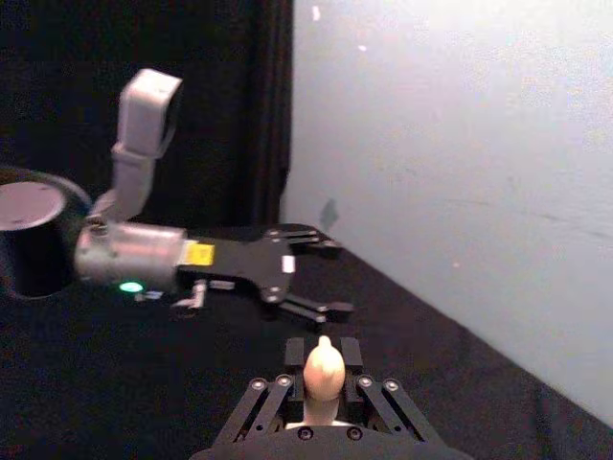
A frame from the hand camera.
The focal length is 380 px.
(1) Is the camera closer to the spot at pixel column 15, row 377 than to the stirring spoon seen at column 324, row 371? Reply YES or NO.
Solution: NO
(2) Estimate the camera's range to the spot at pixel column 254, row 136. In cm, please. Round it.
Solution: Depth: 93 centimeters.
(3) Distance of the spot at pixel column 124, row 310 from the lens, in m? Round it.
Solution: Approximately 0.48 meters.
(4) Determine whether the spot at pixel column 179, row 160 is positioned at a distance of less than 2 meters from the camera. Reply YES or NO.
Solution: YES
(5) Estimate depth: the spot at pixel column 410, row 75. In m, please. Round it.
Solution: The depth is 0.57 meters.
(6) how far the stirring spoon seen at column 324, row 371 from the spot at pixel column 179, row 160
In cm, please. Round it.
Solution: Just about 84 centimeters.
